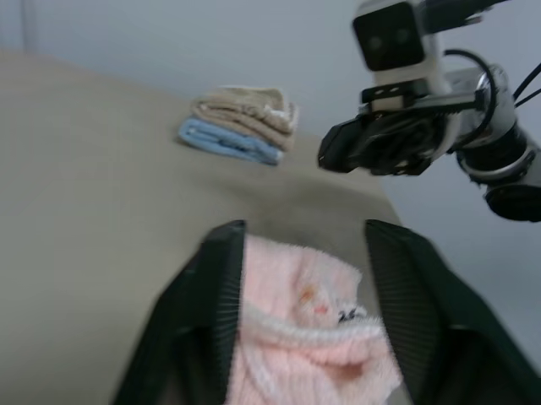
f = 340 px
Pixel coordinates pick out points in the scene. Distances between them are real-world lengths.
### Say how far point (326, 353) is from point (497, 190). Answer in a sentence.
The real-world distance between point (326, 353) and point (497, 190) is approximately 29.2 cm.

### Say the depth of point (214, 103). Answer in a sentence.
The estimated depth of point (214, 103) from the camera is 48.6 cm.

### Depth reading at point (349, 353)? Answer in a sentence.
Looking through the camera, point (349, 353) is about 19.9 cm away.

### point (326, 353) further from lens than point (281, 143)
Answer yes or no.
No.

